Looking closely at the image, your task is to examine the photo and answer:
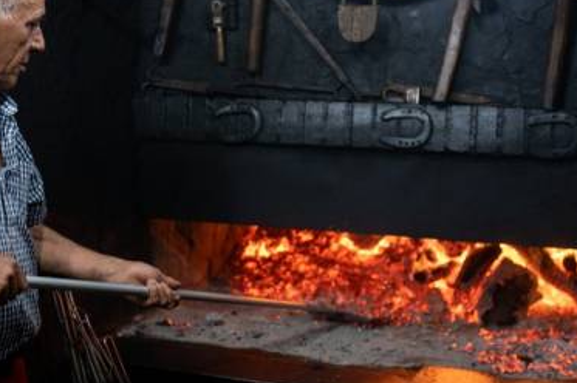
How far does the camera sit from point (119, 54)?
5.00 m

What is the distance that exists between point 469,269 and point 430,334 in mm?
478

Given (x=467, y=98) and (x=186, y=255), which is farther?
(x=186, y=255)

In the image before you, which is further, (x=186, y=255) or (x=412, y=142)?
(x=186, y=255)

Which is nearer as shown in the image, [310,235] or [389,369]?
[389,369]

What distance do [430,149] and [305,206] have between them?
29.4 inches

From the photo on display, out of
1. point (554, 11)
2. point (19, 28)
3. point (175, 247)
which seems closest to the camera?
point (19, 28)

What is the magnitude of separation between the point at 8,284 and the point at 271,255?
11.6ft

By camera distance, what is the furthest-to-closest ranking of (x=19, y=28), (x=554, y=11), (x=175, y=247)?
(x=175, y=247) > (x=554, y=11) > (x=19, y=28)

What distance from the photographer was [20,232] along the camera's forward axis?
9.37 ft

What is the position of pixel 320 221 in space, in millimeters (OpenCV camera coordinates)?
(172, 163, 5066)

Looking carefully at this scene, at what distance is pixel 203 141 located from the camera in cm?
510

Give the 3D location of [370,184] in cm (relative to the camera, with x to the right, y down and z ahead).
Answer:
(42, -4, 494)

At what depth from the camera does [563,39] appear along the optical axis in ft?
14.8

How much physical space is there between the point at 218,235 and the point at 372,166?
133cm

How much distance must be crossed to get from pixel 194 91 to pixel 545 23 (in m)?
1.81

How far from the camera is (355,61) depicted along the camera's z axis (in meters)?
4.92

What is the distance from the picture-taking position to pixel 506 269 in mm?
5317

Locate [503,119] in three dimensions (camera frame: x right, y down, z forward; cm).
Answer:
(103, -35, 464)

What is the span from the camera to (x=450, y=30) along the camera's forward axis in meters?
4.71

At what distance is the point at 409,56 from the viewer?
4841 mm

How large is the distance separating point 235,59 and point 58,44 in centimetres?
102

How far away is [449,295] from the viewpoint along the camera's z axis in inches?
215
